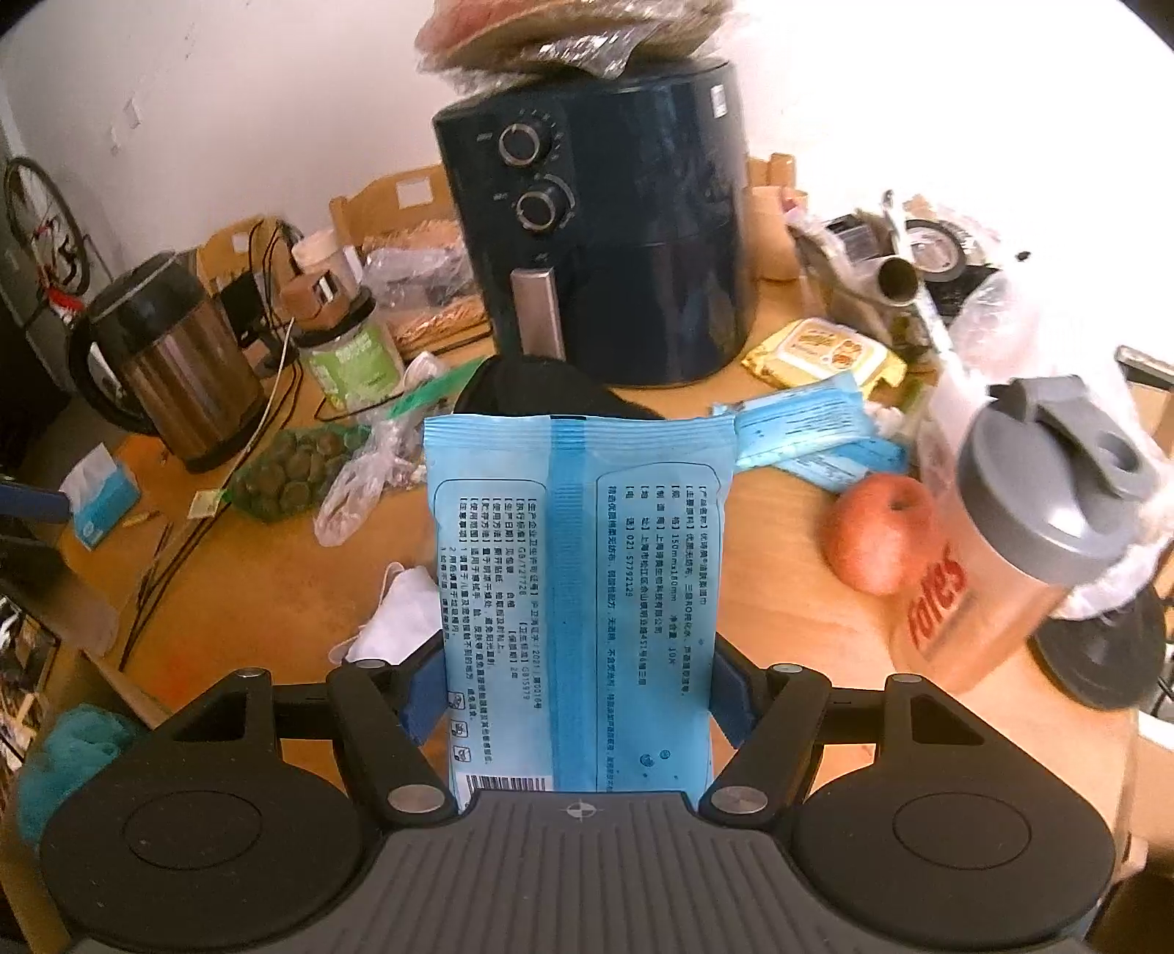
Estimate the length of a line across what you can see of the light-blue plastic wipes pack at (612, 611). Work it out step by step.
Real size ≈ 6.2 cm
Endpoints: (442, 611), (716, 611)
Size in pixels = 716 − 442 = 274 px
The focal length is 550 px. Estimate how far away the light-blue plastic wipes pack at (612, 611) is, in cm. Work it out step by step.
Distance from the camera = focal length × real size ÷ size in pixels = 550 × 6.2 ÷ 274 = 12.4 cm
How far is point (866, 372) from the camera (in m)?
0.384
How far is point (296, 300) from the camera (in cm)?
43.7
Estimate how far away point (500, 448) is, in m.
0.120
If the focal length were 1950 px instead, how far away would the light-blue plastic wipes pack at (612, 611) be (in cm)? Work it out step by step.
Distance from the camera = focal length × real size ÷ size in pixels = 1950 × 6.2 ÷ 274 = 44.1 cm
